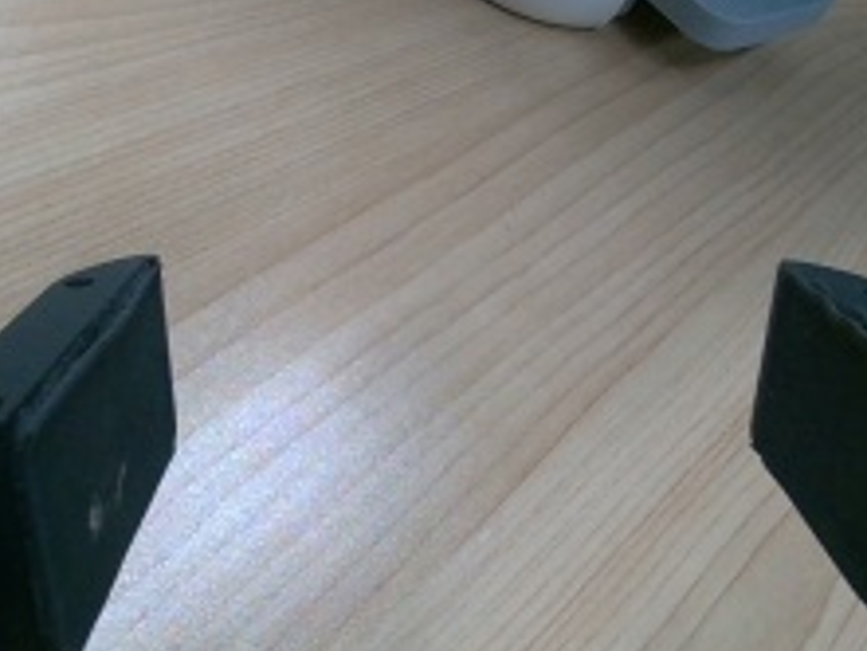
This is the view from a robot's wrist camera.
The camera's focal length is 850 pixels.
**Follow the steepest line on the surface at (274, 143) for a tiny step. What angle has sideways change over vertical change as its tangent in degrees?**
90

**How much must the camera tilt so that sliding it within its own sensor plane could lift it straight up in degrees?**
53

